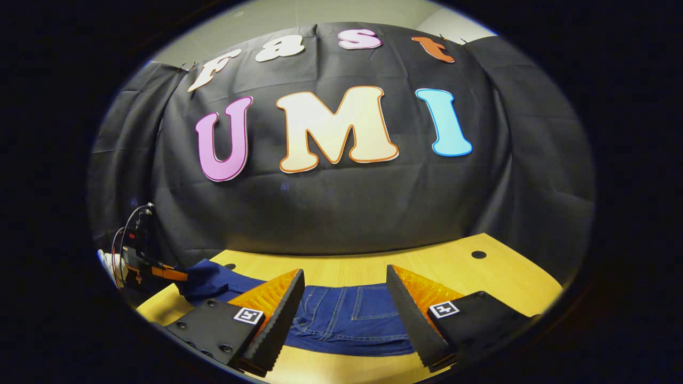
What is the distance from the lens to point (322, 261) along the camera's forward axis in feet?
1.715

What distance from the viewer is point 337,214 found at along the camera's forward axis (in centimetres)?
52.1

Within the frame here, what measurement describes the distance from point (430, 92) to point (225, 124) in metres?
0.787

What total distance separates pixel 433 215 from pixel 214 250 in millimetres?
932

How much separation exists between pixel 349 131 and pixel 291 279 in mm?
478

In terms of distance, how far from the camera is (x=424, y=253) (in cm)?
49.9

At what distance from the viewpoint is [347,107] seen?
0.484 m

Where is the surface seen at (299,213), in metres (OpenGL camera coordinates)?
(-0.135, -0.063, -0.530)

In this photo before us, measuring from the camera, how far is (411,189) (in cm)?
49.6

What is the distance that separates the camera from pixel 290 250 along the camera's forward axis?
22.36 inches

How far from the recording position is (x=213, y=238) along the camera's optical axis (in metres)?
0.589

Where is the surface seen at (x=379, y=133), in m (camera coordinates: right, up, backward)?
(0.115, 0.220, -0.483)

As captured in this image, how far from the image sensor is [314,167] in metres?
0.500

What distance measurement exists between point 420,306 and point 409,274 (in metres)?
0.050

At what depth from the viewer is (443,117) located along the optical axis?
0.465 meters

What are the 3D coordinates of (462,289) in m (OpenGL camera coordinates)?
(0.292, -0.257, -0.275)

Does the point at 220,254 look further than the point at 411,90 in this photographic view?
Yes

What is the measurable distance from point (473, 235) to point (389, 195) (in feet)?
1.510

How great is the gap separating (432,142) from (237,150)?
0.660 m
